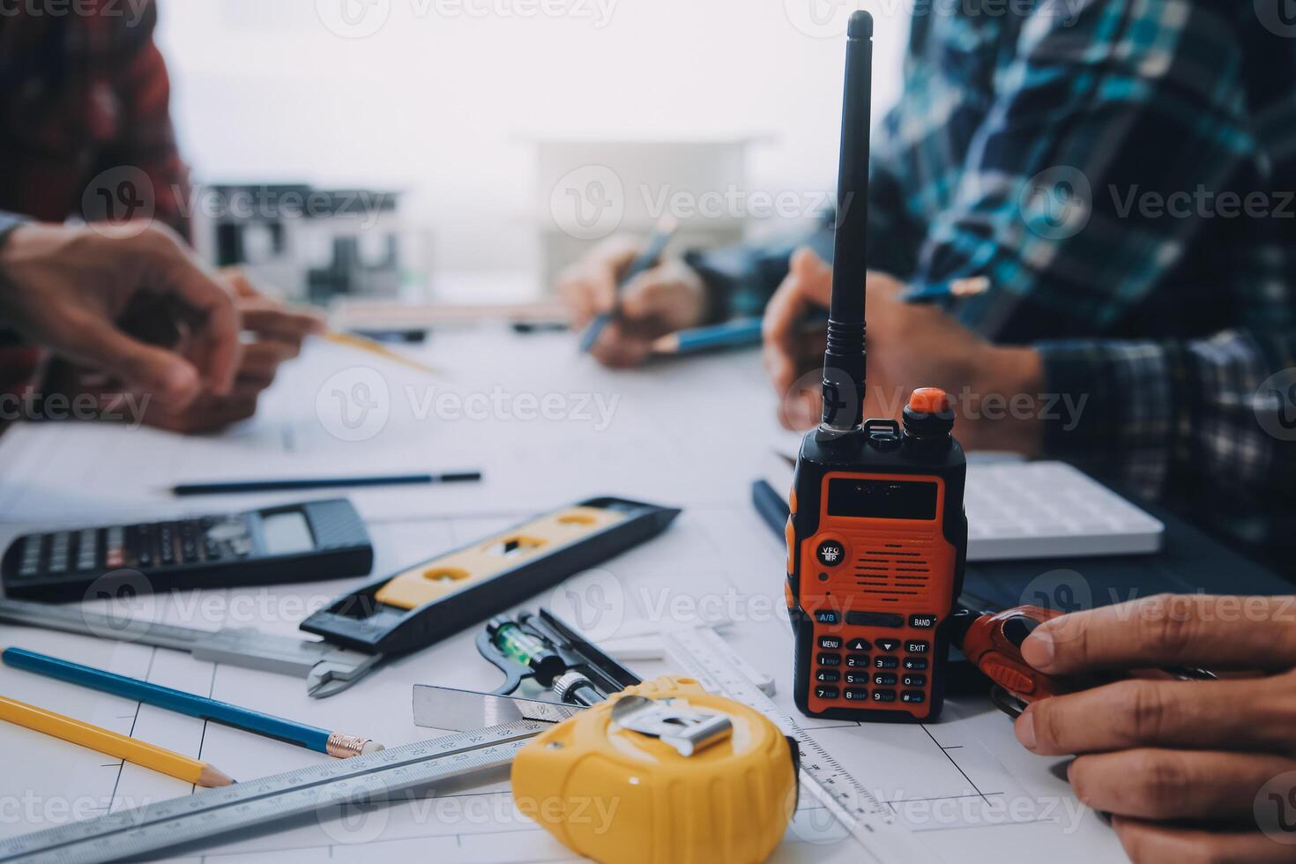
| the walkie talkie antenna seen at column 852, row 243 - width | 0.5in |
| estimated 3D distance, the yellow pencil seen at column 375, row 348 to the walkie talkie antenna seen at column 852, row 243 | 20.7in |
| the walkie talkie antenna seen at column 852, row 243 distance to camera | 22.2in |
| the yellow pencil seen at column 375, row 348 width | 0.3in |
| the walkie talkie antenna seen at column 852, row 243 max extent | 6.4in |
